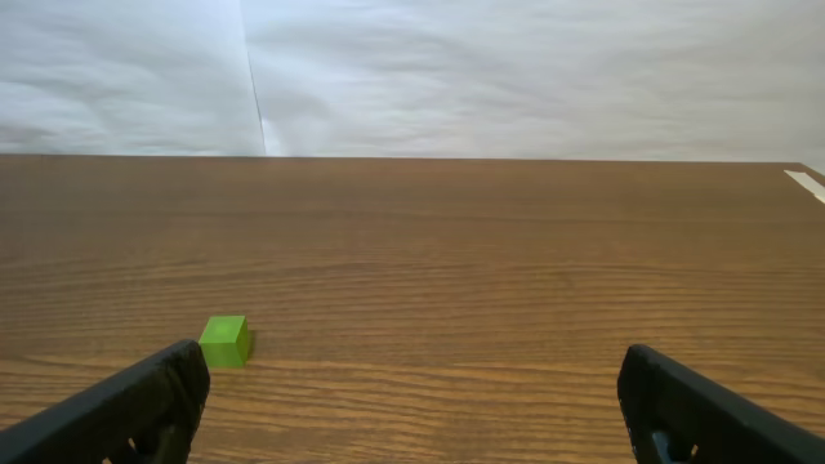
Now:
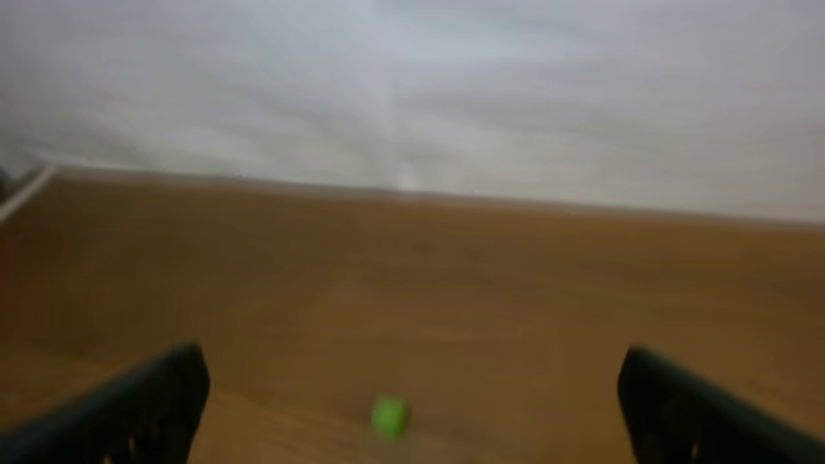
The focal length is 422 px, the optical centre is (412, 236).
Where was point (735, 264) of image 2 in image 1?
[624, 173]
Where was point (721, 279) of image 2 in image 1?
[614, 183]
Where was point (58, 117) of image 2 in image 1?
out of view
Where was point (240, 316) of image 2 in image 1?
[52, 247]
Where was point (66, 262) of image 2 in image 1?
out of view
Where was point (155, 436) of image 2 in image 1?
on the gripper
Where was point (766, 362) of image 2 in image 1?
[666, 239]
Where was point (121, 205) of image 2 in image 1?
out of view
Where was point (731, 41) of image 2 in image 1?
out of view
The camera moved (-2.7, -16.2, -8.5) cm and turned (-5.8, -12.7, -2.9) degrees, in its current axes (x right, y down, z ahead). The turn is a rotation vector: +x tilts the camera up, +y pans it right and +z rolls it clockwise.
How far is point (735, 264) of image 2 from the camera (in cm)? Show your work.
In image 1: (624, 173)
Lens distortion: small
Corrected for the turn = (624, 173) rotated by (5.8, 12.7, 2.9) degrees = (770, 130)
Disparity in y = 130 - 264 = -134 px
Pixels from centre = 130 - 236 = -106 px
Depth = (focal length * move down - pixels from centre * move ahead) / disparity = (422 * (-16.2) - (-106) * (-8.5)) / (-134) = (-6836.4 - 901) / (-134) = -7737.4 / (-134) = 57.7 cm
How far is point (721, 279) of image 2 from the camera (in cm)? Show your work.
In image 1: (614, 183)
Lens distortion: small
Corrected for the turn = (614, 183) rotated by (5.8, 12.7, 2.9) degrees = (755, 142)
Disparity in y = 142 - 279 = -137 px
Pixels from centre = 142 - 236 = -94 px
Depth = (focal length * move down - pixels from centre * move ahead) / disparity = (422 * (-16.2) - (-94) * (-8.5)) / (-137) = (-6836.4 - 799) / (-137) = -7635.4 / (-137) = 55.7 cm
